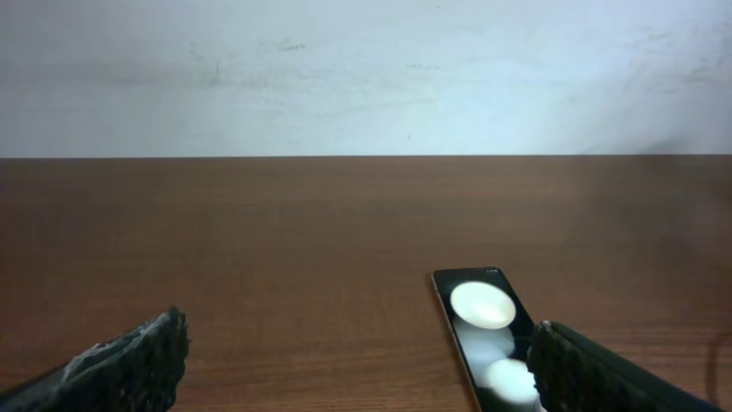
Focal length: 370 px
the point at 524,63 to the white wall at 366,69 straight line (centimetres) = 24.3
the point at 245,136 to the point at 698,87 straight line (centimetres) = 74.4
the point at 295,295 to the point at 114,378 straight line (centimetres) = 27.3
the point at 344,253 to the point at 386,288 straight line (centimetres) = 6.7
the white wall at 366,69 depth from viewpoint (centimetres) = 54.9
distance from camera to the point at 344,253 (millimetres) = 394
